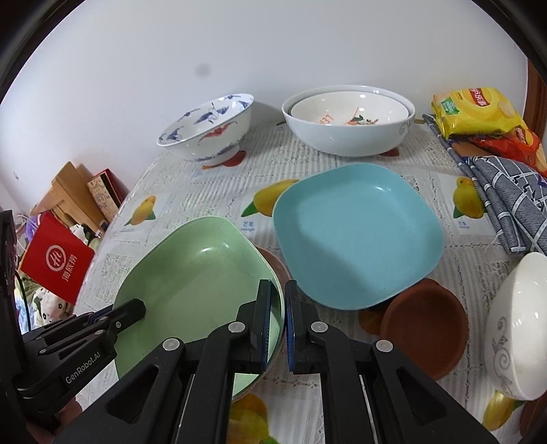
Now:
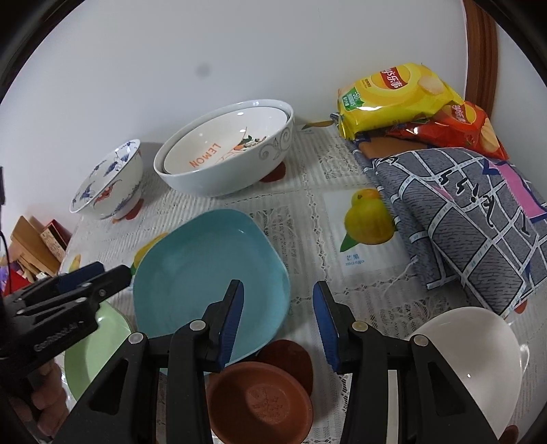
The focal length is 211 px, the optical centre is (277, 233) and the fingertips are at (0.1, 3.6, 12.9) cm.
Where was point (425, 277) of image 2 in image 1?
[508, 243]
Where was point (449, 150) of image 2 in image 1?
[516, 162]
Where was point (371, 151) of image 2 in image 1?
[462, 150]
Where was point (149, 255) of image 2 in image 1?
[289, 193]
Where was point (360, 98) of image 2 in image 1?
[456, 107]
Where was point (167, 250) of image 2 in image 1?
[307, 191]
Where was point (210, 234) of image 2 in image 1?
[353, 184]
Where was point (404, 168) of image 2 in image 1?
[495, 165]
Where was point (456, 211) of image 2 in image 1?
[529, 199]
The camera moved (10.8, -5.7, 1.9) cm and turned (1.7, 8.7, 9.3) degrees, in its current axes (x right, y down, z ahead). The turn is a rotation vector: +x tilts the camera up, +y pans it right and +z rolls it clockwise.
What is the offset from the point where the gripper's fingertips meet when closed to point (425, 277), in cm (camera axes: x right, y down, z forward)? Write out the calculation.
Same point in image 1: (508, 243)
Lens distortion: too large to triangulate
Depth by eye ≈ 13.3 cm
Right of the camera ≈ 11.5 cm
Down from the camera ≈ 3.5 cm
From the fingertips = (right, down, depth) − fingertips = (11.5, 3.5, 13.3) − (0.1, 3.6, 12.9) = (11.4, -0.1, 0.4) cm
Between the fingers? no
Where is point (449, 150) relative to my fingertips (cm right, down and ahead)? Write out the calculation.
Same point in image 1: (516, 162)
Lens distortion: too large to triangulate
Depth by eye ≈ 16.7 cm
Right of the camera ≈ 19.7 cm
Down from the camera ≈ -9.4 cm
From the fingertips = (right, down, depth) − fingertips = (19.7, -9.4, 16.7) − (0.1, 3.6, 12.9) = (19.6, -13.0, 3.8) cm
Between the fingers? no
